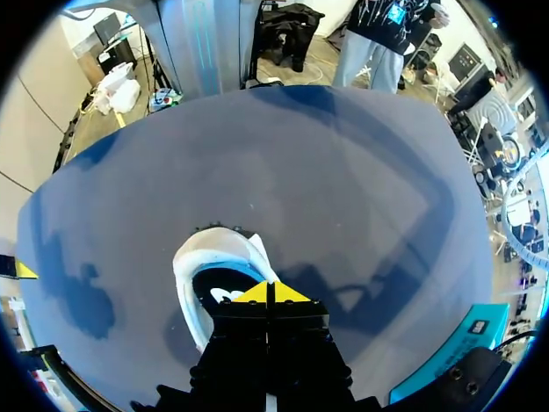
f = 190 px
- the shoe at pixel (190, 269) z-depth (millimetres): 108
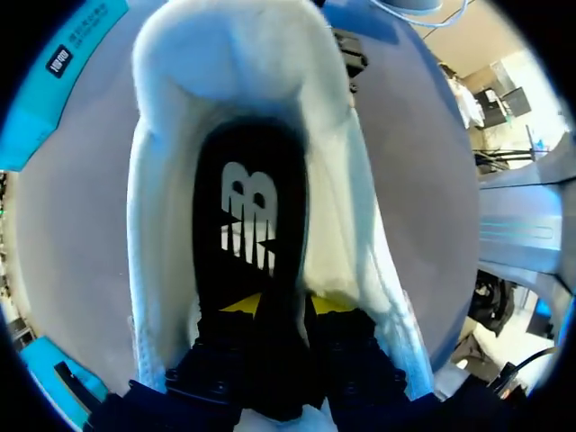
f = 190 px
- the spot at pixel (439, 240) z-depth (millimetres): 160
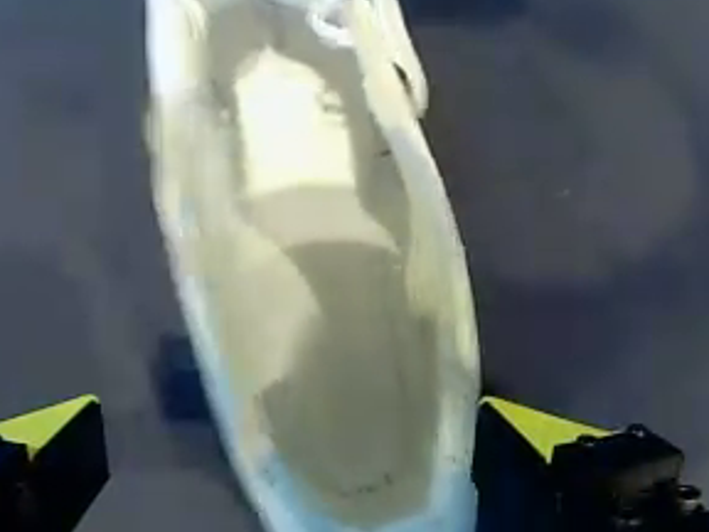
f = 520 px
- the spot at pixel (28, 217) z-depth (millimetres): 213
